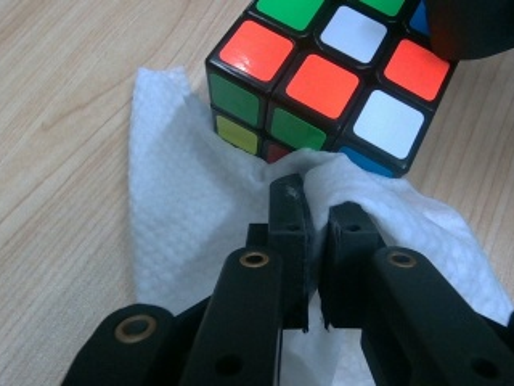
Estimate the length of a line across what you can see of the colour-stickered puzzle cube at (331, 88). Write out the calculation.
Actual size ≈ 6.1 cm
Opposite edges: (209, 88), (445, 88)
Size in the image = 445 − 209 = 236 px
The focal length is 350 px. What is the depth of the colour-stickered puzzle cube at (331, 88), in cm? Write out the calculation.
Distance = focal length × actual size / size in the image = 350 × 6.1 / 236 = 9.0 cm
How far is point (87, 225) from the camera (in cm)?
12.5
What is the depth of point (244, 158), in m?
0.12
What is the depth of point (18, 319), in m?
0.11
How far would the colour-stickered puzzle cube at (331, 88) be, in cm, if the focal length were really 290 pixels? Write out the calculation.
Distance = focal length × actual size / size in the image = 290 × 6.1 / 236 = 7.5 cm
